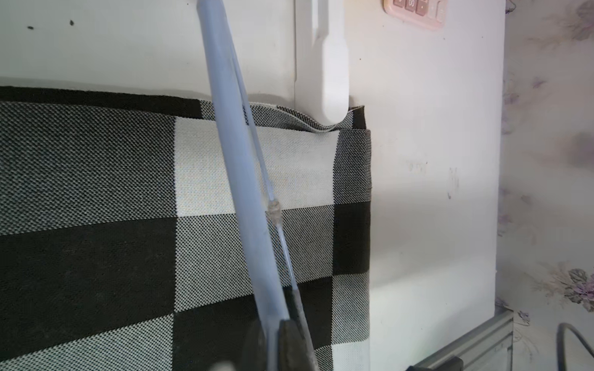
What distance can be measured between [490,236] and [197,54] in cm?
57.5

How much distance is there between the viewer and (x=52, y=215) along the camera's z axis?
15.2cm

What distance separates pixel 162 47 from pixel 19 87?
3.63 inches

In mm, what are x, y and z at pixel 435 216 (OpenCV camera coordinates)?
(209, 44, 412)

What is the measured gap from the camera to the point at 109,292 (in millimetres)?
172

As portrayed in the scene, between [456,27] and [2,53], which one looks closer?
[2,53]

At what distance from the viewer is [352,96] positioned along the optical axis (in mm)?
301

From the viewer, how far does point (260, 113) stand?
228mm

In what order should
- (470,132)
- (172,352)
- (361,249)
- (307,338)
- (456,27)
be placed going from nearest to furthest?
(172,352) < (307,338) < (361,249) < (456,27) < (470,132)

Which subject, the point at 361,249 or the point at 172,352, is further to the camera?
the point at 361,249

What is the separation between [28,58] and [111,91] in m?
0.047

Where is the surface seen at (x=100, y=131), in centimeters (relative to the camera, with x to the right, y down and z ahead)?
(-13.5, -3.5, 16.4)

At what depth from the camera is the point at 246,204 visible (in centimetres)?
9.9

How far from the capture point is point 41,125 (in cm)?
14.7

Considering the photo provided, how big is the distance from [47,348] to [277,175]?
0.203 m

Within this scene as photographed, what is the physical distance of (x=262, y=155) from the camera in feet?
0.738

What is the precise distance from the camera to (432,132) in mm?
394

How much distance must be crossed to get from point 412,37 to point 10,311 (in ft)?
1.542

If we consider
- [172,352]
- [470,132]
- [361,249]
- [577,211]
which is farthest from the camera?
[577,211]

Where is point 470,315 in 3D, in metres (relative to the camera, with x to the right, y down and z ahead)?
(0.308, 0.219, 0.491)

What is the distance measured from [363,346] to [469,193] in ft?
1.019

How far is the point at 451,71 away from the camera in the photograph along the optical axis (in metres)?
0.411

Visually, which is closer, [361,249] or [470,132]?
[361,249]
